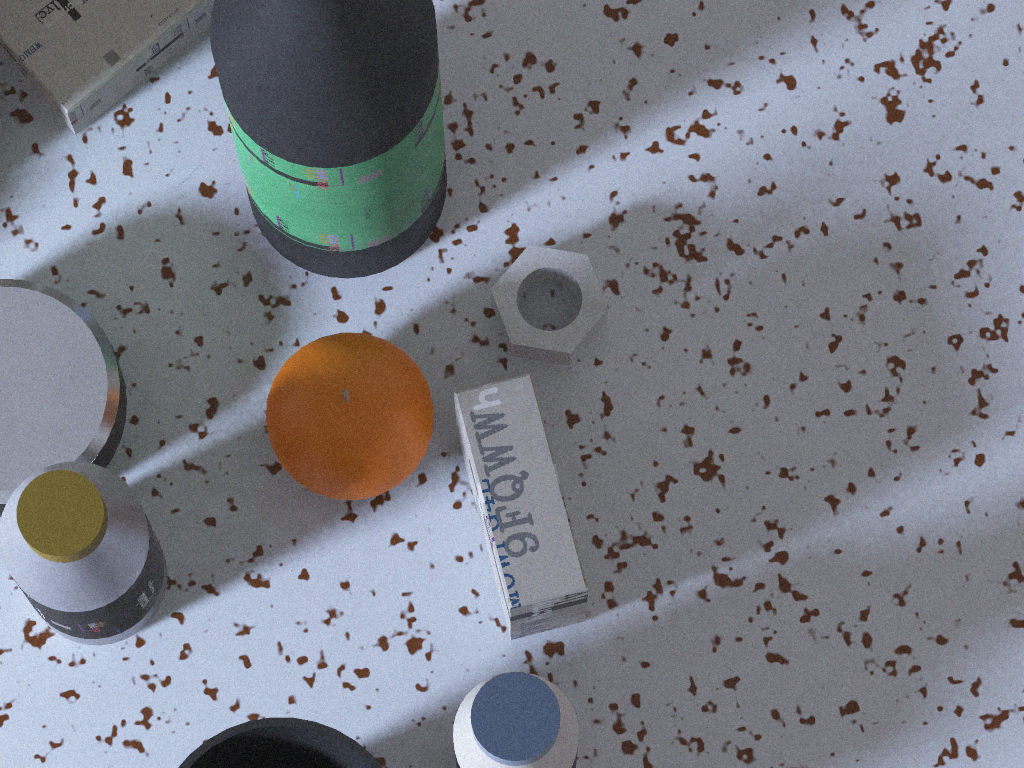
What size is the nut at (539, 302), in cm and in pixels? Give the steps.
Physical size ≈ 4.4 cm
Endpoints: (491, 295), (607, 314)
Size in pixels = √((607 − 491)² + (314 − 295)²) = 118 px
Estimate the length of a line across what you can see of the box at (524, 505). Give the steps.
Physical size ≈ 3.1 cm
Endpoints: (479, 517), (563, 495)
Size in pixels = √((563 − 479)² + (517 − 495)²) = 87 px
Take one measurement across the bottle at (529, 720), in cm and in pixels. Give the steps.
Physical size ≈ 4.1 cm
Endpoints: (455, 720), (576, 720)
Size in pixels = 576 − 455 = 121 px
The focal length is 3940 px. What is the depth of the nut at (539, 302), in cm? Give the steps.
Depth = focal length × physical size / size in pixels = 3940 × 4.4 / 118 = 146.9 cm
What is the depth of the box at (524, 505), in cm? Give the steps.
Depth = focal length × physical size / size in pixels = 3940 × 3.1 / 87 = 140.4 cm
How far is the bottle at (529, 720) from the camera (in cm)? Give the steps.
Depth = focal length × physical size / size in pixels = 3940 × 4.1 / 121 = 133.5 cm
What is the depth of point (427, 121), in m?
1.364
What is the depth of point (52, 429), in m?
1.444
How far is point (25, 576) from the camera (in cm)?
137.3
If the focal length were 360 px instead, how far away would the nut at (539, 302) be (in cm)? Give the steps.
Depth = focal length × physical size / size in pixels = 360 × 4.4 / 118 = 13.4 cm
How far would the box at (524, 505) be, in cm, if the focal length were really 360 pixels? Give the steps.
Depth = focal length × physical size / size in pixels = 360 × 3.1 / 87 = 12.8 cm
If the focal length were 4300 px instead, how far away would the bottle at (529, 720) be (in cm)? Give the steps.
Depth = focal length × physical size / size in pixels = 4300 × 4.1 / 121 = 145.7 cm
